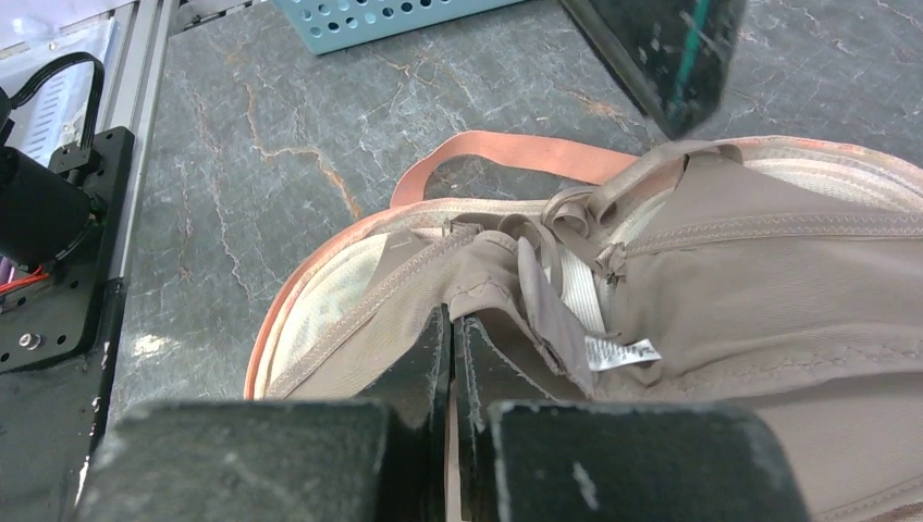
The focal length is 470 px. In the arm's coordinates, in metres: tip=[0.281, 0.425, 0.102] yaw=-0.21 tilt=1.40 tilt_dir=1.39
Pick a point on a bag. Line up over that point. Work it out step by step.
Bag: at (710, 280)
Where the gripper would land: (491, 388)
Gap right in the picture: about 0.087 m
Gap up in the picture: about 0.018 m
Picture right, in the arm's axes = (cos(yaw), sin(yaw)) = (cos(-0.21), sin(-0.21)) = (0.978, -0.208)
Picture up, in the arm's axes = (-sin(yaw), cos(yaw)) = (0.208, 0.978)
Move = gap right * picture right + gap up * picture up = 0.087 * (0.978, -0.208) + 0.018 * (0.208, 0.978) = (0.089, 0.000) m
Goal = tip + move = (0.281, 0.425) + (0.089, 0.000) = (0.370, 0.425) m
Distance to move = sqrt(0.089^2 + 0.000^2) = 0.089 m
Lined up before moving (within 0.02 m)? 0.089 >= 0.02, so no
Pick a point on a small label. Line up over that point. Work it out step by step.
Small label: at (610, 353)
Where the gripper would land: (491, 388)
Gap right in the picture: about 0.050 m
Gap up in the picture: about -0.005 m, ignoring height (the point only appears above the landing spot because of the viewpoint)
Picture right, in the arm's axes = (cos(yaw), sin(yaw)) = (cos(-0.21), sin(-0.21)) = (0.978, -0.208)
Picture up, in the arm's axes = (-sin(yaw), cos(yaw)) = (0.208, 0.978)
Move = gap right * picture right + gap up * picture up = 0.050 * (0.978, -0.208) + (-0.005) * (0.208, 0.978) = (0.048, -0.015) m
Goal = tip + move = (0.281, 0.425) + (0.048, -0.015) = (0.329, 0.410) m
Distance to move = sqrt(0.048^2 + (-0.015)^2) = 0.050 m
Lined up before moving (within 0.02 m)? 0.050 >= 0.02, so no
